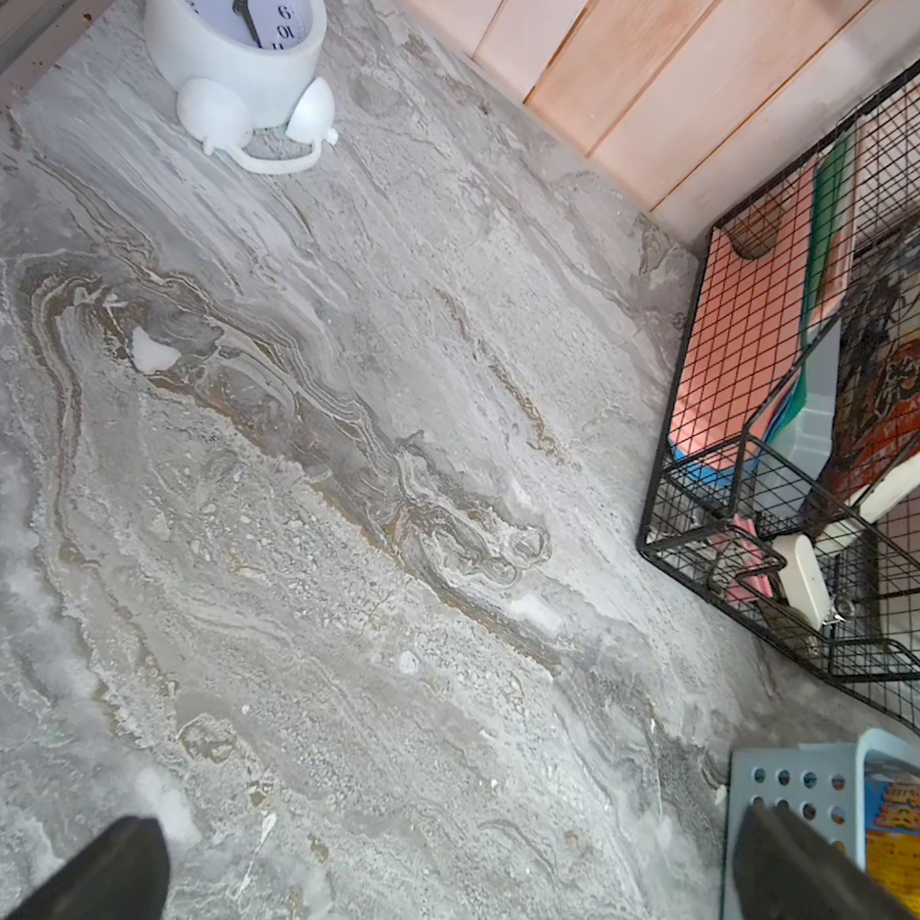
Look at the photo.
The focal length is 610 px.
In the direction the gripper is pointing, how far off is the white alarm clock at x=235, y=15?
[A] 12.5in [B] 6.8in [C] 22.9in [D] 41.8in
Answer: [A] 12.5in
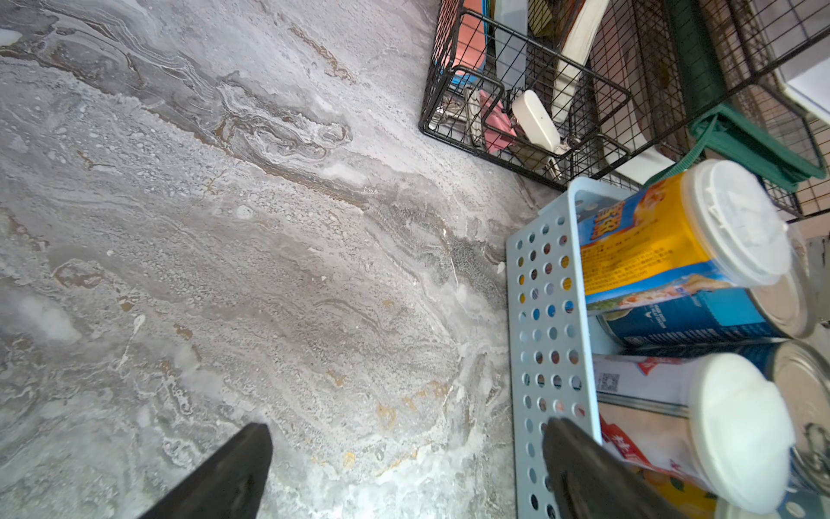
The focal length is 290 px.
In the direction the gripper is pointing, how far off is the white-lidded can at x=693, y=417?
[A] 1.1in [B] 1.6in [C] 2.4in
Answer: [A] 1.1in
